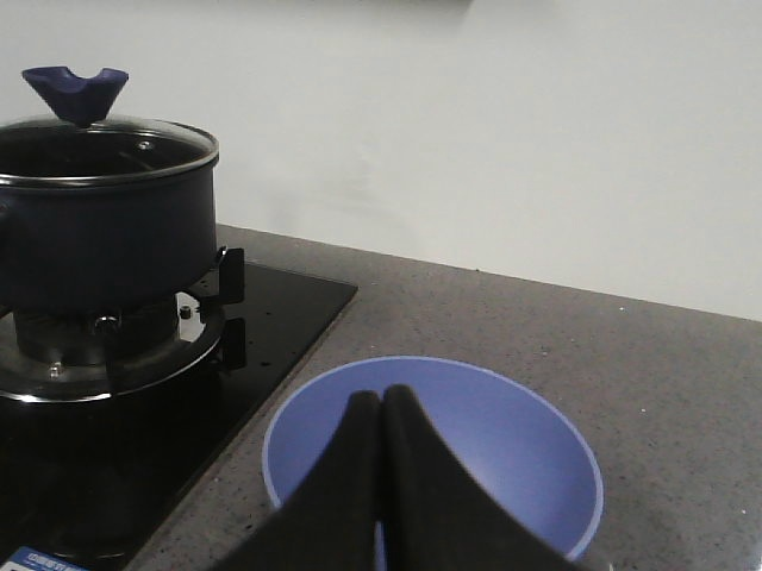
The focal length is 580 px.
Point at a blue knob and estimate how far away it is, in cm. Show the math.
Position in the image: (80, 101)
Endpoints: (73, 122), (75, 75)
Size in pixels = sqrt((75 - 73)^2 + (122 - 75)^2) = 47 px
True size ≈ 3.0 cm
Depth = focal length * true size / size in pixels = 580 * 3.0 / 47 = 37.0 cm
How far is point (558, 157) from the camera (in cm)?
57.3
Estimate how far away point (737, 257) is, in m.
0.56
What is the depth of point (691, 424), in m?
0.41
